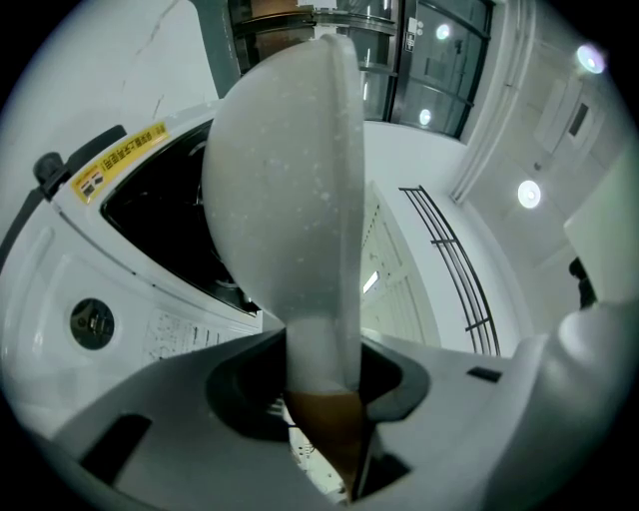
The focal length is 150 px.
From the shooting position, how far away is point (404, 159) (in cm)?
250.2

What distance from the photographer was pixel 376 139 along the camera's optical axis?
2.207 meters

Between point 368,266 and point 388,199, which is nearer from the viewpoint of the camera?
point 388,199

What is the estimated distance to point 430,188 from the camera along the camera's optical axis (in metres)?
3.032

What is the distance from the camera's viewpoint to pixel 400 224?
7.506ft

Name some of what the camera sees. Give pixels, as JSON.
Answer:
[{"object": "stove", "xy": [150, 289]}]

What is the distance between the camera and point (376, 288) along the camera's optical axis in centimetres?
369.1

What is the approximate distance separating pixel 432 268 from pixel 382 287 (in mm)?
1529

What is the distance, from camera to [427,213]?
2.644 metres

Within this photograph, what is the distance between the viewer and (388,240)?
300.6 cm

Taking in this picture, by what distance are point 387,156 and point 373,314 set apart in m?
3.952

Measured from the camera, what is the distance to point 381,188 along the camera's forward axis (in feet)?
9.205

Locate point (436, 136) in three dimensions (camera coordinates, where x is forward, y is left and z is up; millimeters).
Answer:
(2017, -2332, 2327)

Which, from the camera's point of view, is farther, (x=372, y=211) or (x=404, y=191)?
(x=372, y=211)

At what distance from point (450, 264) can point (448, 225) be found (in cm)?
91.7

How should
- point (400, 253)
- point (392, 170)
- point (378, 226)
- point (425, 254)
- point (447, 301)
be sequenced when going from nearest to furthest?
point (447, 301)
point (425, 254)
point (400, 253)
point (392, 170)
point (378, 226)

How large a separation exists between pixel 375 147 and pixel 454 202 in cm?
262.2

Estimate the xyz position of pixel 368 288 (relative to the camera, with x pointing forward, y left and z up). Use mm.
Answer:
(3676, -1311, -868)
